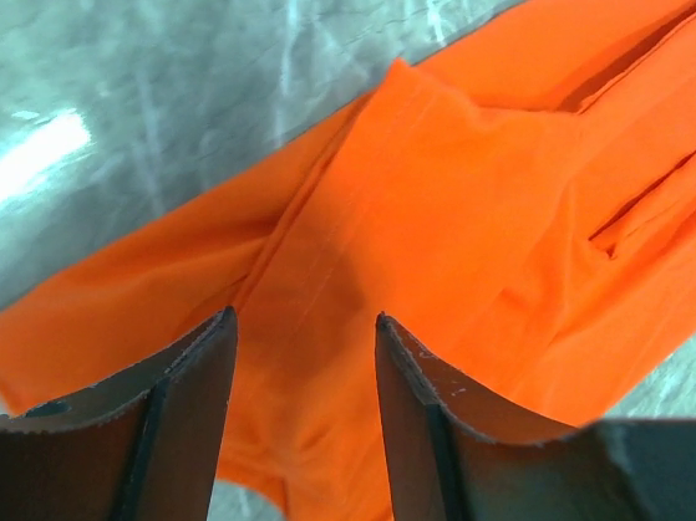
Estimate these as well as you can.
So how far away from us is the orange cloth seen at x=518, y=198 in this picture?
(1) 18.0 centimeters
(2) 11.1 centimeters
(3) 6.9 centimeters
(1) 18.0 centimeters

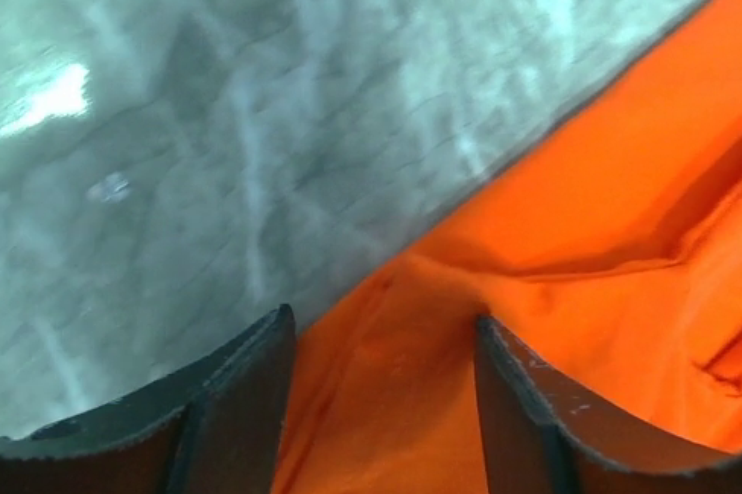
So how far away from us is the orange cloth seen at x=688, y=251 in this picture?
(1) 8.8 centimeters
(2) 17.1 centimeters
(2) 17.1 centimeters

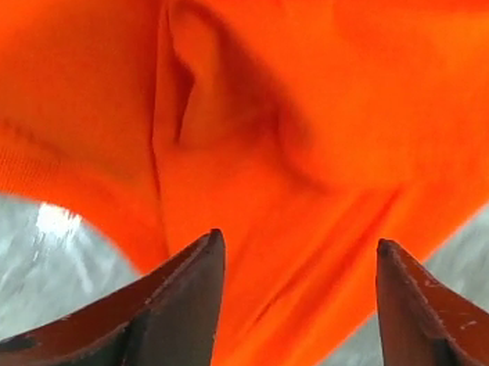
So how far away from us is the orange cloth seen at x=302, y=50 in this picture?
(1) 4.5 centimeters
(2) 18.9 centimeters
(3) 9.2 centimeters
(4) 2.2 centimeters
(2) 18.9 centimeters

